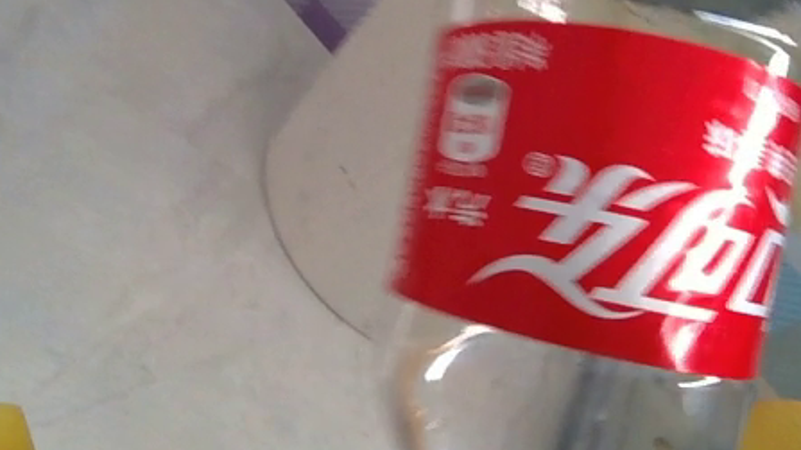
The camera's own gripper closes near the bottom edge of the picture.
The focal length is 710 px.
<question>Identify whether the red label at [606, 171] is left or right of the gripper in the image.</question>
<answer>right</answer>
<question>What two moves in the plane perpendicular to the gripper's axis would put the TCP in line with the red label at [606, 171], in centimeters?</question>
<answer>right 3.1 centimetres, then up 3.0 centimetres</answer>
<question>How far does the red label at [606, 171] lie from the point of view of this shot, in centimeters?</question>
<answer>9.8 centimetres</answer>
